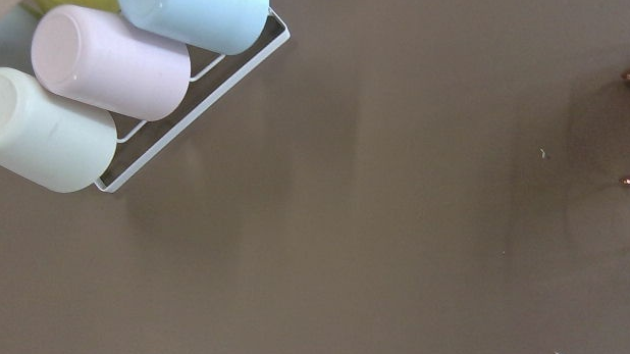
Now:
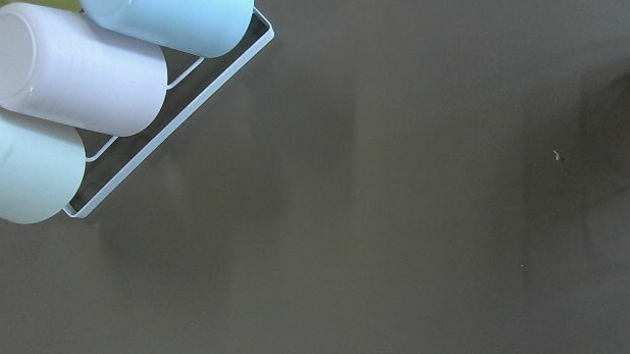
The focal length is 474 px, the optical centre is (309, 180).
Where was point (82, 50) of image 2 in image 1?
[118, 45]
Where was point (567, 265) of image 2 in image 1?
[546, 255]
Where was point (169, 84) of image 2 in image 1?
[192, 77]
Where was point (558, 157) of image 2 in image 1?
[544, 155]
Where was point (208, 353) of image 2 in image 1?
[217, 318]
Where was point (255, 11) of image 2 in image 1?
[272, 14]
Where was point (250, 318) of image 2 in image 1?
[256, 289]
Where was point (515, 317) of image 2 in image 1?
[495, 300]
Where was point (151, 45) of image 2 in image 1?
[177, 43]
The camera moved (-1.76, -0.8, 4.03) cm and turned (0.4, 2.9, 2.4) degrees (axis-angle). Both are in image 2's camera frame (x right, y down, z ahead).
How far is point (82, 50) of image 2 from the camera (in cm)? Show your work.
In image 1: (118, 45)
Lens distortion: small
With the camera's turn undone = (118, 45) rotated by (-0.4, -2.9, -2.4) degrees = (84, 54)
Disparity in y = 54 - 50 = 4 px, too small to triangulate
Depth by eye ≈ 26.3 cm
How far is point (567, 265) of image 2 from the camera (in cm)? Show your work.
In image 1: (546, 255)
Lens distortion: small
With the camera's turn undone = (546, 255) rotated by (-0.4, -2.9, -2.4) degrees = (520, 247)
Disparity in x = 520 - 567 = -47 px
Pixels from centre = 520 - 309 = 211 px
Depth = (focal length * move right - pixels from centre * move ahead) / disparity = (474 * (-1.76) - 211 * 4.03) / (-47) = (-834.24 - 850.33) / (-47) = -1684.57 / (-47) = 35.8 cm
